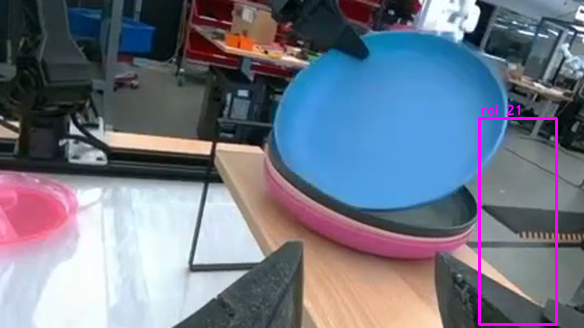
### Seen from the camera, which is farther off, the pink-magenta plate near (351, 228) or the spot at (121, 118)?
the spot at (121, 118)

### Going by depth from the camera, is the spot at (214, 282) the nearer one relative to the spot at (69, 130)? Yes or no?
yes

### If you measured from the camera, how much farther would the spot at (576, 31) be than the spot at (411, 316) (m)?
approx. 4.40 meters

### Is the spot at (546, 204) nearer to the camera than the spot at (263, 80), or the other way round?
the spot at (263, 80)

